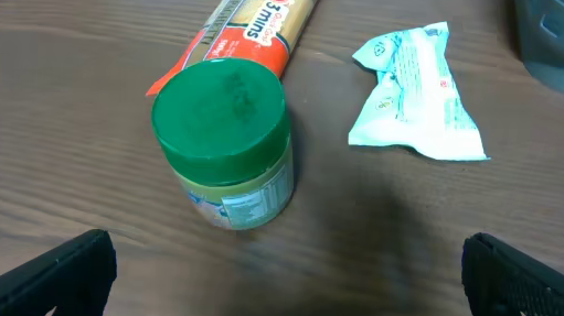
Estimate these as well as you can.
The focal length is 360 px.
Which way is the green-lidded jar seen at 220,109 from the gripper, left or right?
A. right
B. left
B
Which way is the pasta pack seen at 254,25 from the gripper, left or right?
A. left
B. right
A
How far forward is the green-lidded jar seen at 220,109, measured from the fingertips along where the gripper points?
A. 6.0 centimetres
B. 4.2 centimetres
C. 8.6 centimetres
C
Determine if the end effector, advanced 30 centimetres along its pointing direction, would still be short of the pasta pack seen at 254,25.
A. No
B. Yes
A
